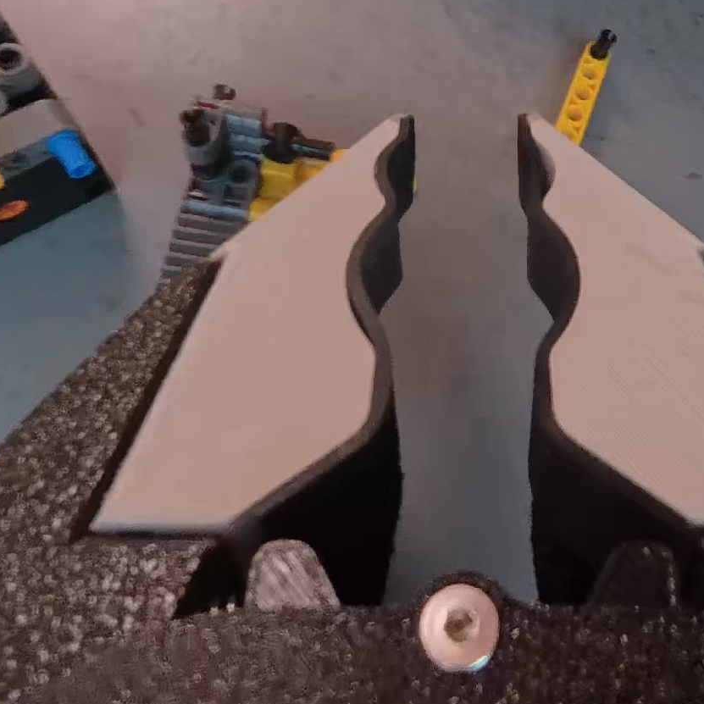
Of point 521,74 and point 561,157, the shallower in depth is point 561,157.
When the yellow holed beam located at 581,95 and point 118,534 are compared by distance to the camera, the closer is point 118,534.
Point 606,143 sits 18 centimeters from the camera.
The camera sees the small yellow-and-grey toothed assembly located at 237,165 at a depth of 17 centimeters.
